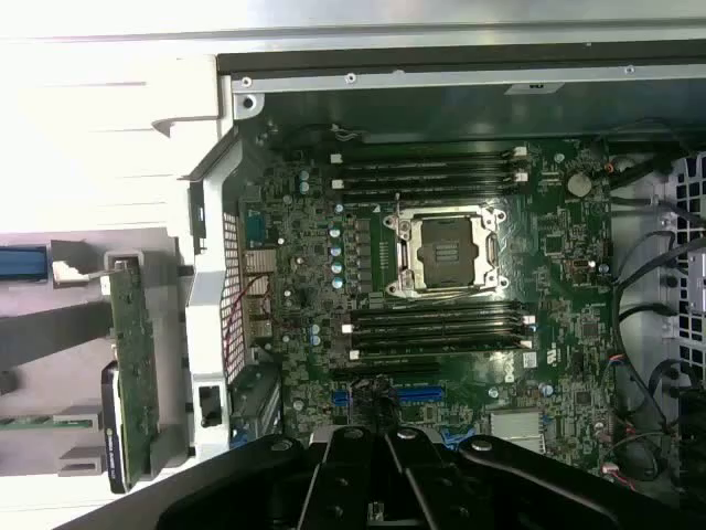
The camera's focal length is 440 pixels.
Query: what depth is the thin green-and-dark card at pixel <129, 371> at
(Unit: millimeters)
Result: 306 millimeters
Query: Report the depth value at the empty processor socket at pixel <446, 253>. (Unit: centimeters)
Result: 35.8 centimeters
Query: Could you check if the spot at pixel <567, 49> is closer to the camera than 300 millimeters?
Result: Yes
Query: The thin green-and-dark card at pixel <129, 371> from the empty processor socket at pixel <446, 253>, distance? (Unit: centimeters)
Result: 25.6 centimeters
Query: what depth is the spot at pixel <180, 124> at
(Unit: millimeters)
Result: 207 millimeters
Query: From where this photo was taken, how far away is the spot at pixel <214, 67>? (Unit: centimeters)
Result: 20.3 centimeters
